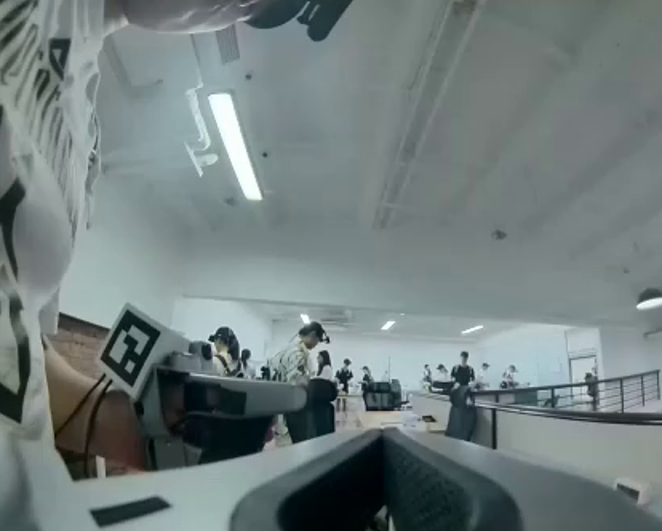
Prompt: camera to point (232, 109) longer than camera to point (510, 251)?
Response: No.

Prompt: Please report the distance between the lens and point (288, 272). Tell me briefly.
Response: 3.49 meters, roughly.

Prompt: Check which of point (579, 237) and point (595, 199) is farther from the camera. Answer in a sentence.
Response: That's point (579, 237).

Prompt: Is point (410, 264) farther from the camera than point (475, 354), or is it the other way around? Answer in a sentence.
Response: That's point (475, 354).

